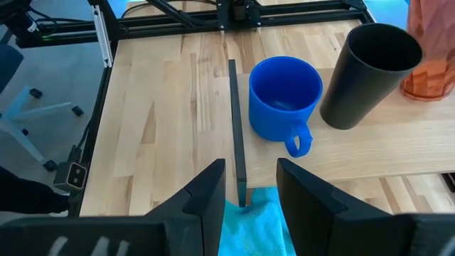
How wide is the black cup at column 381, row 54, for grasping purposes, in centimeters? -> Around 7.1 cm across.
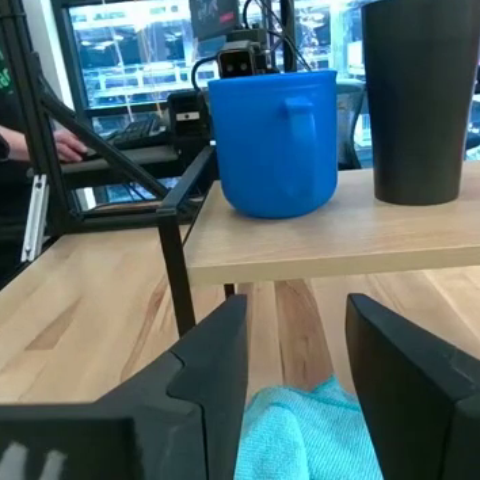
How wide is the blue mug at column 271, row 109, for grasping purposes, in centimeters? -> Around 8.0 cm across.
